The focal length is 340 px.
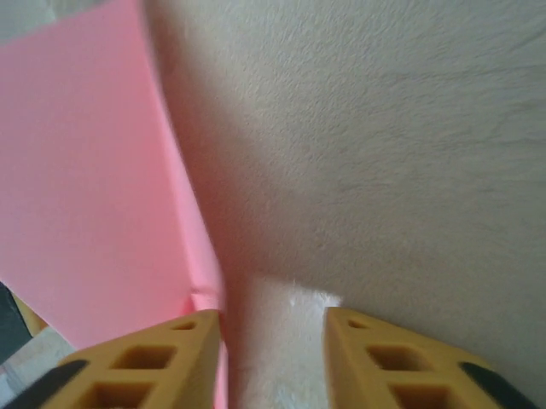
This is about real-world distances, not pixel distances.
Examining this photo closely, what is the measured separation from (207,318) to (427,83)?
0.073 meters

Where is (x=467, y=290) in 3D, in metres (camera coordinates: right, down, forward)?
(0.042, 0.019, 0.071)

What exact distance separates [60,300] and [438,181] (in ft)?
0.487

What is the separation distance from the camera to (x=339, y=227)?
8.7 cm

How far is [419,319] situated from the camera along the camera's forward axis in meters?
0.080

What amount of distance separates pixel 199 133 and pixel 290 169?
1.50 inches

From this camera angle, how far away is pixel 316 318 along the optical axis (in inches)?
3.94

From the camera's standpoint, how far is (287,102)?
88 mm

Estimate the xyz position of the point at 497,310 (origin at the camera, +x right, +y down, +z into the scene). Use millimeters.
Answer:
(47, 22, 68)

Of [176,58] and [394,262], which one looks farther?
[176,58]

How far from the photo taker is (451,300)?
7.4 centimetres

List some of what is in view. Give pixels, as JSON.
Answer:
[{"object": "paper plane", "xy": [86, 196]}]

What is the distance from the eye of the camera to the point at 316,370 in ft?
0.346

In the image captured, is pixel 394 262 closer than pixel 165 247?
Yes

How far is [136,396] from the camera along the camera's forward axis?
0.061 metres

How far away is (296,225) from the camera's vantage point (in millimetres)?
96

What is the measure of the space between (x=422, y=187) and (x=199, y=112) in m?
0.073
